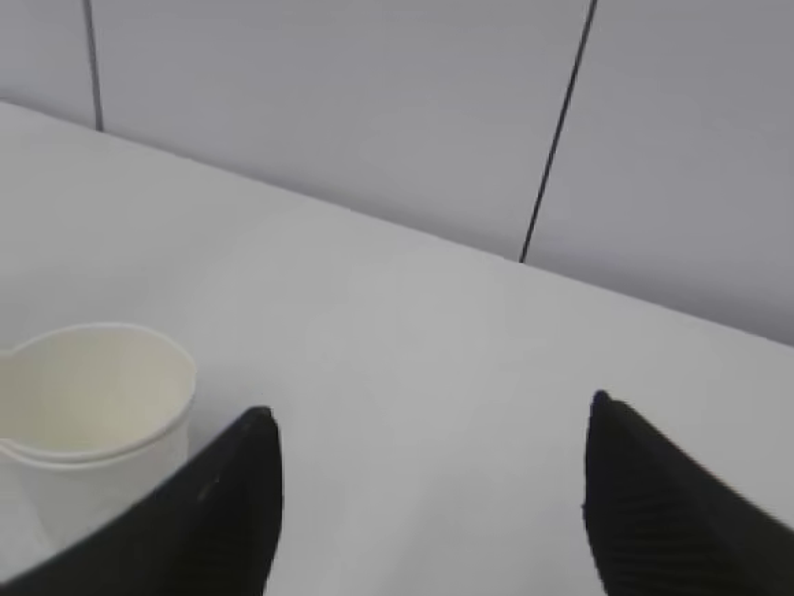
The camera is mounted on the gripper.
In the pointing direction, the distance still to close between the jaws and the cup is 0.145 m.
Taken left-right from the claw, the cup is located 0.139 m left.
